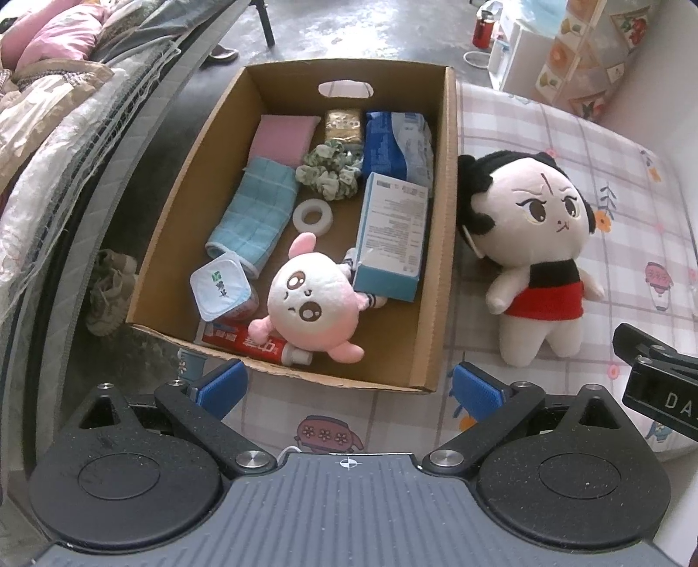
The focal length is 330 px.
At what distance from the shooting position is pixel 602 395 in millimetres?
68

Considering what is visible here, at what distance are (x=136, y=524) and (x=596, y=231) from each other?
1.615 feet

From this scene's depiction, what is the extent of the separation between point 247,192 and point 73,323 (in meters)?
0.546

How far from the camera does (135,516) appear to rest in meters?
0.036

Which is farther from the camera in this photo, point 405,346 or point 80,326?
point 80,326

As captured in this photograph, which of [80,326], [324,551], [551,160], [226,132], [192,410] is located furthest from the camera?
[80,326]

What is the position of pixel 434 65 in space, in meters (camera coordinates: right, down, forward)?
(0.100, -0.265, 0.314)

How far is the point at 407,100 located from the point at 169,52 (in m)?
0.593

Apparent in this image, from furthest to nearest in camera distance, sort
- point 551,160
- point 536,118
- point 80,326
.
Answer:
point 80,326
point 536,118
point 551,160

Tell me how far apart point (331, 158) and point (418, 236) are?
145mm

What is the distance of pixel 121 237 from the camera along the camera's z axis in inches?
34.82

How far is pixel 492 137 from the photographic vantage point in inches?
15.56

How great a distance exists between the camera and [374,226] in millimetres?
325

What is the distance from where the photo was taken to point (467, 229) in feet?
0.935

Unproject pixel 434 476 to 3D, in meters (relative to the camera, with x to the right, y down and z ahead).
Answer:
(0.017, 0.037, 0.055)

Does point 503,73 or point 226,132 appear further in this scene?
point 503,73

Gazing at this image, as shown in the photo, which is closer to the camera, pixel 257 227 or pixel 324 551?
pixel 324 551

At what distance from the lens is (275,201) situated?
0.375 meters

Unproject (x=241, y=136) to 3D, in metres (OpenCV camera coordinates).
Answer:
(-0.145, -0.202, 0.385)

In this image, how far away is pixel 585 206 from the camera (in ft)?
0.884

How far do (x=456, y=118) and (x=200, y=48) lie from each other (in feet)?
3.010

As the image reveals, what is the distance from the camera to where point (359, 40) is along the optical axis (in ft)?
3.580

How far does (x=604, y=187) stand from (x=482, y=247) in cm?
29.1
